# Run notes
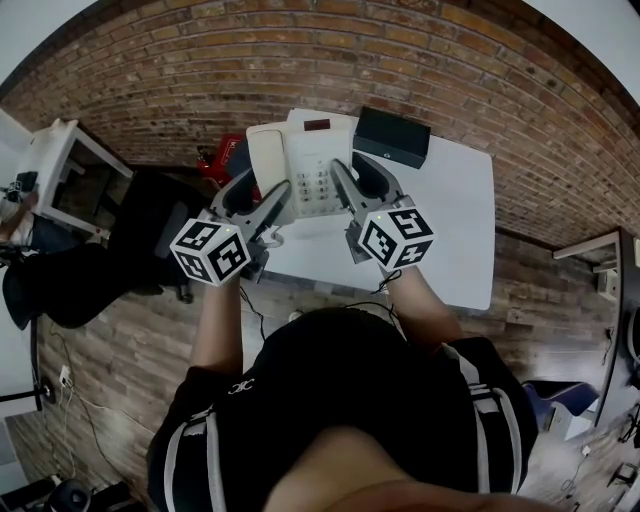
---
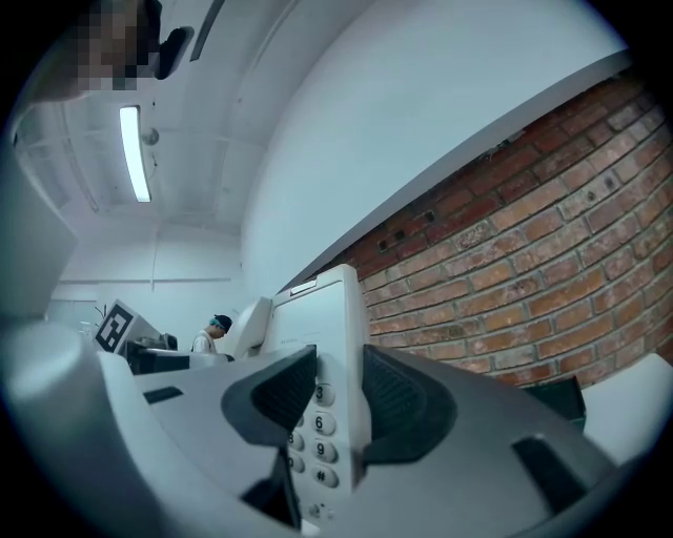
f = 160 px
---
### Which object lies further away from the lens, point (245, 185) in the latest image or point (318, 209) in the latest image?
Point (245, 185) in the latest image sits farther back.

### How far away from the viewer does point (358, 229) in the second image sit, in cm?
I'd say 55.2 cm.

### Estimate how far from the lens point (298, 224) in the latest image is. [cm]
The camera is 84.1 cm from point (298, 224) in the latest image.

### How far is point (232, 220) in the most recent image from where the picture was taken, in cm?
Depth: 252.5 cm.

